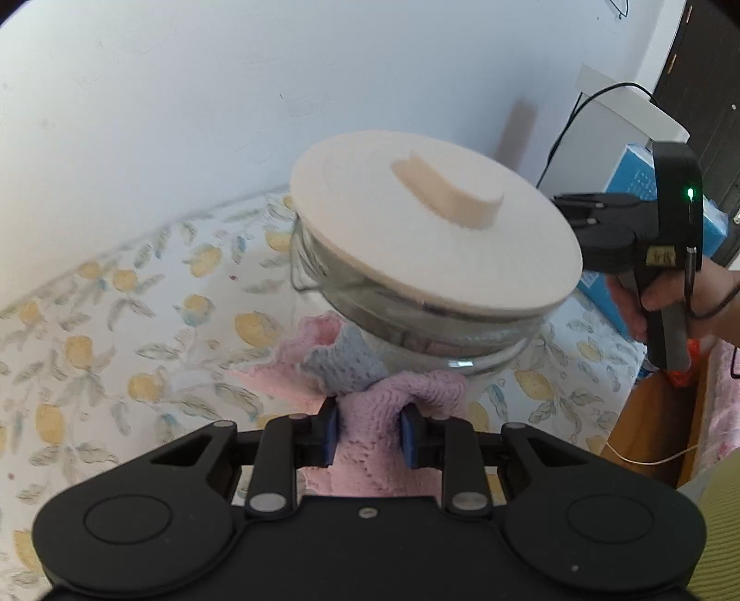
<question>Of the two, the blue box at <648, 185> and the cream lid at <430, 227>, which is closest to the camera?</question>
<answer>It's the cream lid.</answer>
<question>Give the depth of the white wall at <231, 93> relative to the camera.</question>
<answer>0.302m, roughly.</answer>
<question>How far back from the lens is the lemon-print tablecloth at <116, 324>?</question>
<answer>About 0.269m.</answer>
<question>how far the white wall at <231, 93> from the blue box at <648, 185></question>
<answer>My estimate is 0.483m.</answer>
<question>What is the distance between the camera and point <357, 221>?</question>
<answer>0.128m from the camera.</answer>
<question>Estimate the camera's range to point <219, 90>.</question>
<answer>Roughly 0.291m from the viewpoint.</answer>
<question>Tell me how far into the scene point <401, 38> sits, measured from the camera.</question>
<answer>Depth: 0.371m.</answer>
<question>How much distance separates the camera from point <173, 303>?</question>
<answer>Somewhere near 0.296m.</answer>
